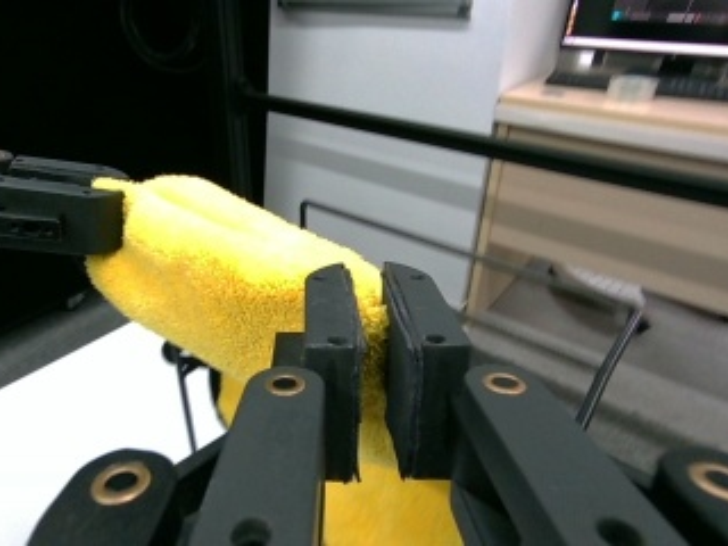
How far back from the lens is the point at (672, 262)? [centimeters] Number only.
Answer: 126.0
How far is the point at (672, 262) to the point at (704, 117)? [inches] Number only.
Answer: 13.3
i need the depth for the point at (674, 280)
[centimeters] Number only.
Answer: 127.4
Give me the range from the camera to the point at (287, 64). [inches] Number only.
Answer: 64.3
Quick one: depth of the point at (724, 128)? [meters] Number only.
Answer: 1.080
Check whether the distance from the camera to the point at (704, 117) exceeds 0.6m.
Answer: Yes.
